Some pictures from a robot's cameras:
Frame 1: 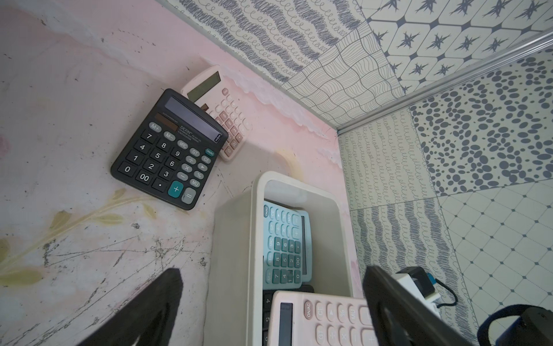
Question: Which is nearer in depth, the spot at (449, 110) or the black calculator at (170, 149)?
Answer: The black calculator at (170, 149).

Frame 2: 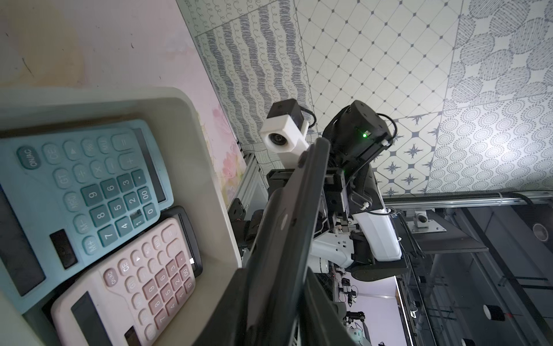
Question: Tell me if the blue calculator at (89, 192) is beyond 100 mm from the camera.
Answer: Yes.

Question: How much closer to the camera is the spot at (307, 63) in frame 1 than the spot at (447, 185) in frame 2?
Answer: 118 mm.

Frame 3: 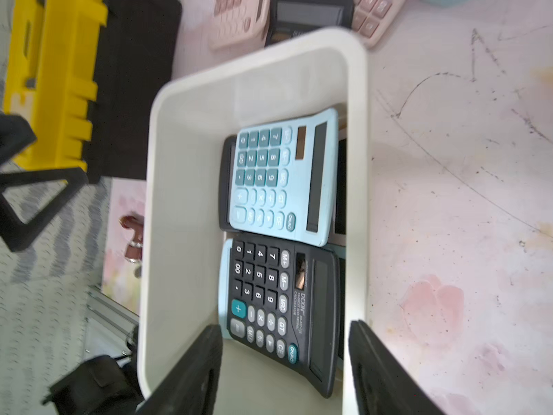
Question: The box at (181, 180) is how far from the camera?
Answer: Roughly 265 mm.

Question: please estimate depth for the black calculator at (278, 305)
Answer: Roughly 245 mm.

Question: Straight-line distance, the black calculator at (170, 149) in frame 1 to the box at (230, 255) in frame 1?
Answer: Roughly 171 mm.

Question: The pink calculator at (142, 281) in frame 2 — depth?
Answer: Roughly 232 mm.

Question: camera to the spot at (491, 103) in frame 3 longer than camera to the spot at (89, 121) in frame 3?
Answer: No.

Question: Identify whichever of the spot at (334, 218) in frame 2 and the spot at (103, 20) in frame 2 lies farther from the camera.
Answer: The spot at (103, 20) in frame 2.

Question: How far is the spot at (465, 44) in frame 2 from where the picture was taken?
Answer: Roughly 448 mm.

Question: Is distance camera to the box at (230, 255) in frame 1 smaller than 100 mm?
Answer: No.

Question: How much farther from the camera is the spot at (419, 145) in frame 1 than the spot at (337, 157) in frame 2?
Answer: 390 mm.

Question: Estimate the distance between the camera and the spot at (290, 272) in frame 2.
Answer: Roughly 78 mm.

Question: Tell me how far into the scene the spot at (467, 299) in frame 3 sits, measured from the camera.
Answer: Roughly 223 mm.

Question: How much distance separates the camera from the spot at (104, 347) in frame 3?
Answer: Roughly 539 mm.

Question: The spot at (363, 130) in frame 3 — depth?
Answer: Roughly 137 mm.

